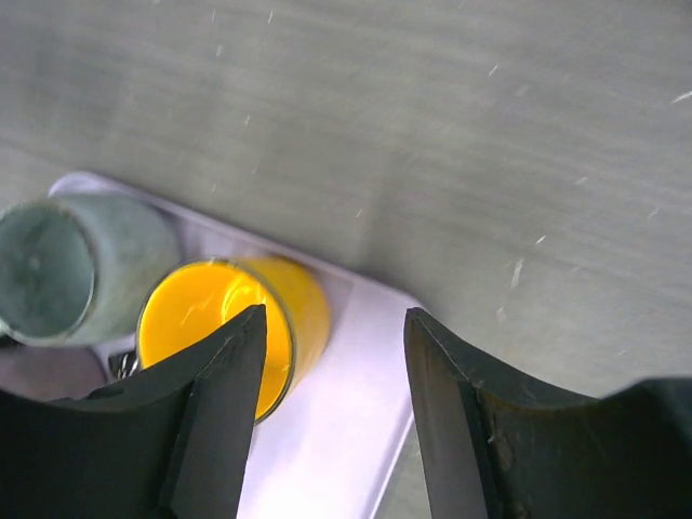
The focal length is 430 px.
Does the spot at pixel 185,211 appear deeper in the image than the spot at pixel 644,124?

yes

So how far is the spot at pixel 76,89 from the spot at pixel 644,124? (Unit: cm) Roughly is fine.

39

Depth estimate for the spot at pixel 655,67, please. (Unit: cm) Roughly is fine.

24

Along the viewing direction, how far away is the spot at pixel 588,28? (Unit: cm) Roughly is fine.

25

Length of the straight line joining the spot at pixel 655,67 and the spot at pixel 588,28? (Unit: cm) Roughly is fine.

4

What's the camera's distance to the spot at pixel 653,171? (Unit: cm) Roughly is fine.

24

